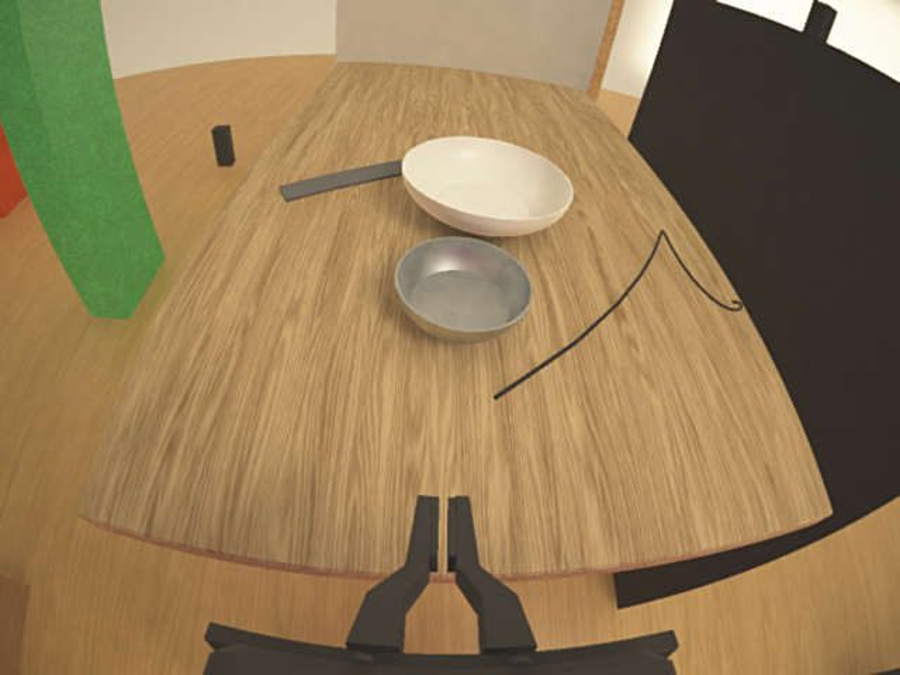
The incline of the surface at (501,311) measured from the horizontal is 2 degrees.
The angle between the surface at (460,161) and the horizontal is 45 degrees.
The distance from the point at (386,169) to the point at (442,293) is 23 cm.
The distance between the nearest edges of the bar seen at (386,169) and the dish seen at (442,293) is 17 cm.
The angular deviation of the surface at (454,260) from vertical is 32 degrees.
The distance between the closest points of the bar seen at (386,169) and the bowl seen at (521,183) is 4 cm.
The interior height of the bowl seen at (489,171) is 4 cm.
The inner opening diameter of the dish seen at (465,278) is 10 cm.
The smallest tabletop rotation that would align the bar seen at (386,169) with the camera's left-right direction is 31 degrees.
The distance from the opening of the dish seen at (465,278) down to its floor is 3 cm.
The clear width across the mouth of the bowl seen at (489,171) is 17 cm.
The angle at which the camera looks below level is 49 degrees.
